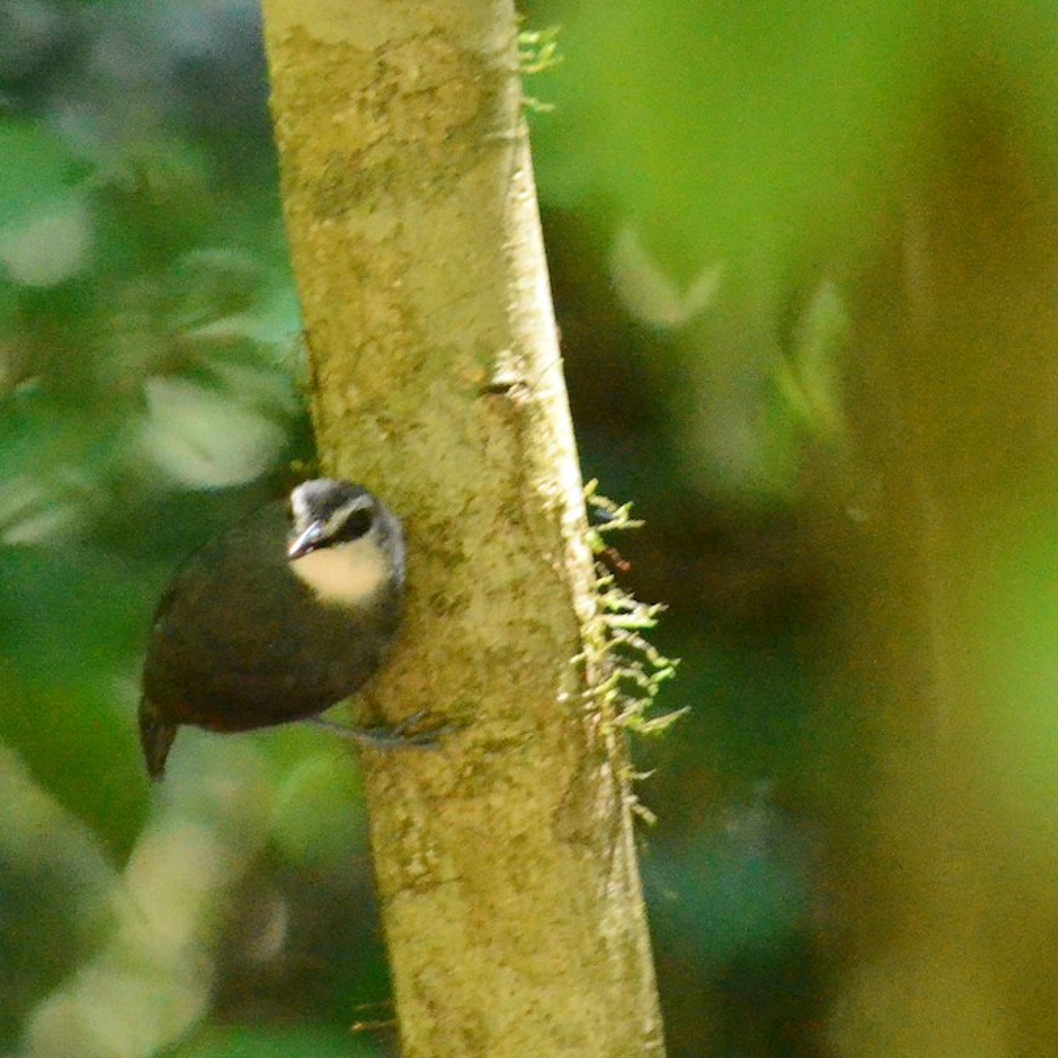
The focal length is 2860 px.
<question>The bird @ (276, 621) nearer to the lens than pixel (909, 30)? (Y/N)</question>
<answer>N.</answer>
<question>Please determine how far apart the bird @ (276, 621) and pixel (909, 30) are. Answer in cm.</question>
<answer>48.6</answer>
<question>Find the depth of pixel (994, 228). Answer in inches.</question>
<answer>20.2</answer>
